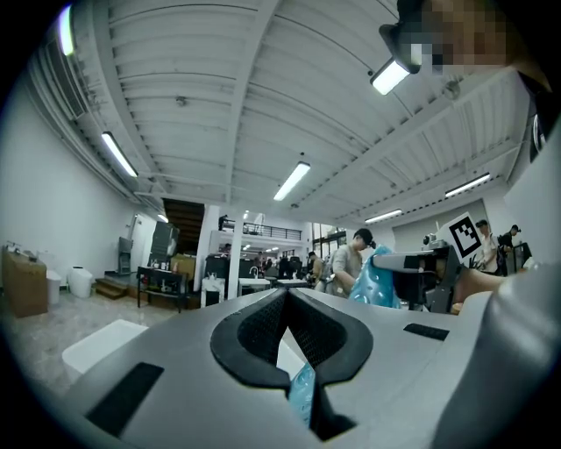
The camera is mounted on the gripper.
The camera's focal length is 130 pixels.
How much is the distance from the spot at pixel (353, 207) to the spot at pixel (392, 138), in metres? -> I'd say 2.664 m.
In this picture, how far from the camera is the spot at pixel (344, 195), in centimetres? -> Roughly 317.4 cm from the viewpoint.
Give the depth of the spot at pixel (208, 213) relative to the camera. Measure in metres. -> The camera is 3.449 m from the spot at pixel (208, 213).
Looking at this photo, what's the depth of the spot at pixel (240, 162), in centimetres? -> Looks like 219.5 cm.
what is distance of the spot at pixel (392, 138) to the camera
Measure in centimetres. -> 131.4 cm or so.
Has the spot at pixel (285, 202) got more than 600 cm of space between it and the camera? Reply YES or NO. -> NO.
